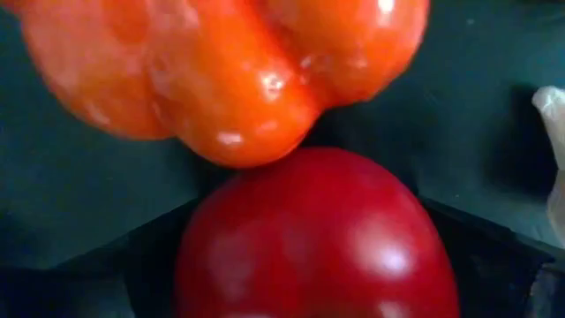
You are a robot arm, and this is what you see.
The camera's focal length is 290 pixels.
Comparing how far the point at x=452, y=246 and the point at x=86, y=153 are from the camera, the farther is the point at x=86, y=153.
The point at x=364, y=168 appears at a camera distance of 73 millimetres.
A straight line from the point at x=86, y=153 to the point at x=496, y=87 would be 146 millimetres long.
Along the camera's viewing axis, the point at x=98, y=213 is 115 millimetres out.
The camera sees the point at x=88, y=225 at a depth of 118 millimetres.
Along the camera's viewing axis, the point at x=496, y=87 is 94 millimetres out.
In camera coordinates, the point at x=200, y=185 has a depth of 110 millimetres.
